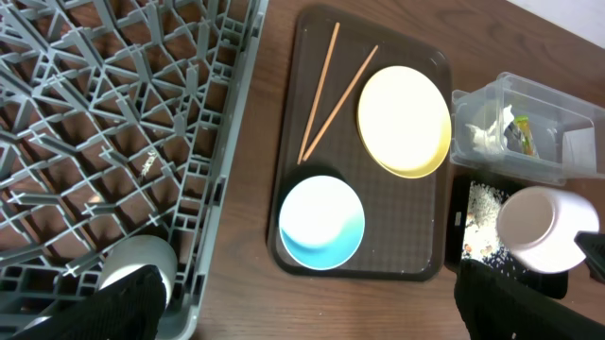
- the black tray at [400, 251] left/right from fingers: Right 15.3 centimeters
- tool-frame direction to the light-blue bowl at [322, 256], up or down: Down
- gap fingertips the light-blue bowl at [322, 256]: 33.7 centimeters
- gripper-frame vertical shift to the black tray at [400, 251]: Down 26.3 centimeters
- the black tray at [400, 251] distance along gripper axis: 31.5 centimeters
